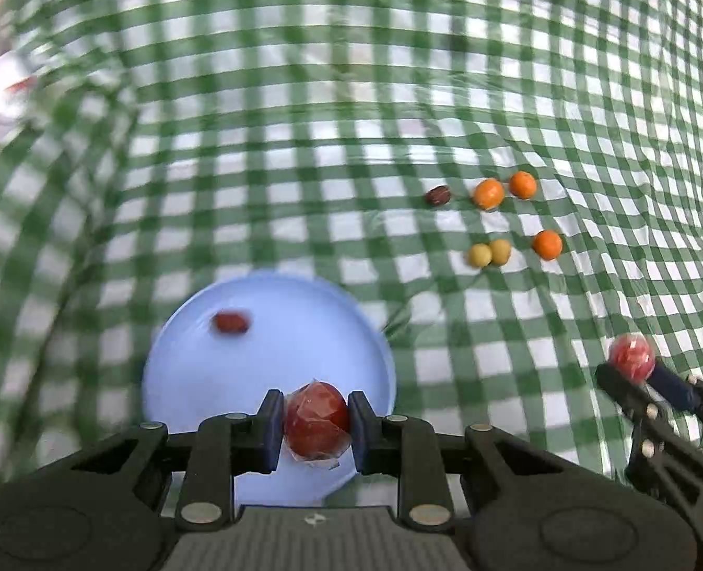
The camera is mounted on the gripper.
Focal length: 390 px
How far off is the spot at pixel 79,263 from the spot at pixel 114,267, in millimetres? 39 mm
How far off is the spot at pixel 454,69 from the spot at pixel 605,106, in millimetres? 298 mm
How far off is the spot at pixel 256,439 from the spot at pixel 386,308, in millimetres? 274 mm
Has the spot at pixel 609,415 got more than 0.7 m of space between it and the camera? No
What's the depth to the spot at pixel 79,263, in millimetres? 309 mm
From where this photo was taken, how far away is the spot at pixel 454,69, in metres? 0.500 m
